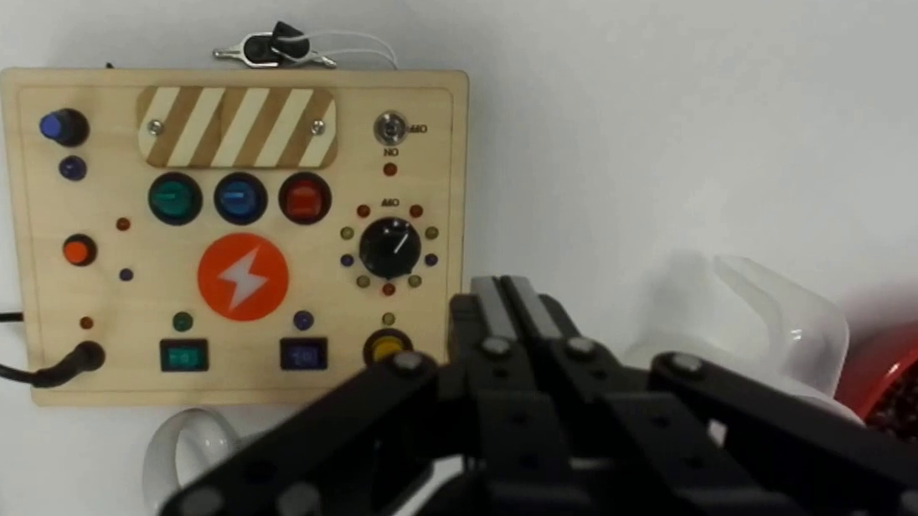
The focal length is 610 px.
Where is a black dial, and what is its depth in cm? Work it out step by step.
Position in the image: (390, 246)
Opposite edges: (359, 248), (420, 248)
Size in the image = 420 − 359 = 61 px
Physical size ≈ 2.6 cm
Depth = focal length × physical size / size in the image = 610 × 2.6 / 61 = 26.0 cm
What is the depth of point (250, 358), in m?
0.280
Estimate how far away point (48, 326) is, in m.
0.278
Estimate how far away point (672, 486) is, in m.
0.085
